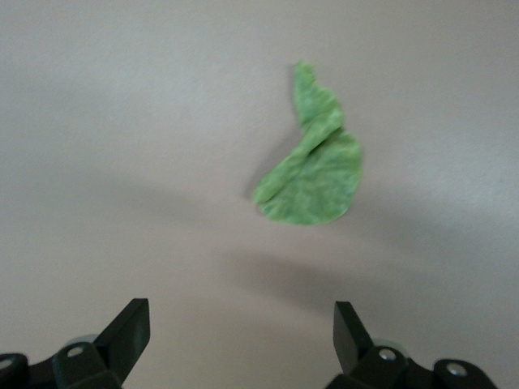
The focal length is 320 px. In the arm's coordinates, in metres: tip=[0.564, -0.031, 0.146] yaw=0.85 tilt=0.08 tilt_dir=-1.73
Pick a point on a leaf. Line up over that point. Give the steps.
Leaf: at (309, 190)
Spot straight below the gripper: (262, 240)
Gap right in the image ≈ 0.046 m
Gap up in the image ≈ 0.050 m
Image right, in the arm's axes = (cos(yaw), sin(yaw)) = (cos(0.85), sin(0.85)) = (0.660, 0.751)
Image up, in the arm's axes = (-sin(yaw), cos(yaw)) = (-0.751, 0.660)
Move = gap right × image right + gap up × image up = 0.046 × (0.660, 0.751) + 0.050 × (-0.751, 0.660) = (-0.007, 0.068) m
Goal = tip + move = (0.564, -0.031) + (-0.007, 0.068) = (0.557, 0.037) m
Length of the move = √((-0.007)² + 0.068²) = 0.068 m
Lined up before moving (within 0.02 m)? 0.068 ≥ 0.02, so no
